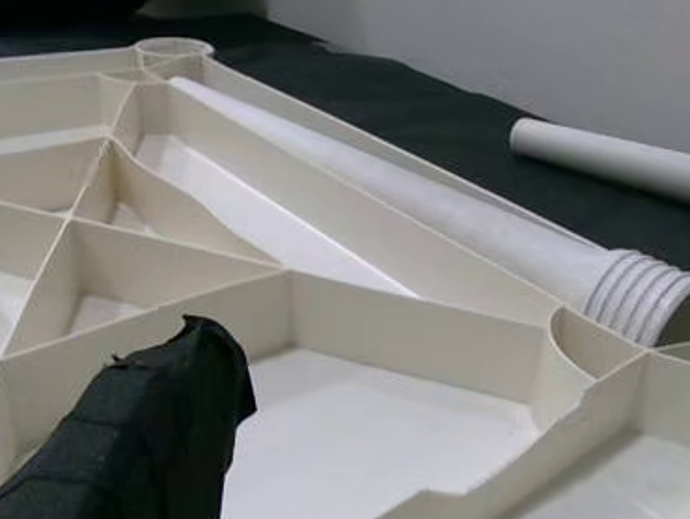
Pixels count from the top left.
Query: For this image, determine the depth of the point at (x=385, y=402). [centimetres]
Result: 26.6 cm
Query: Say the depth of the point at (x=172, y=189). [centimetres]
Result: 35.9 cm
Query: Depth order question: does the point at (x=176, y=406) come after the point at (x=396, y=202) going away from the camera?
Result: nope
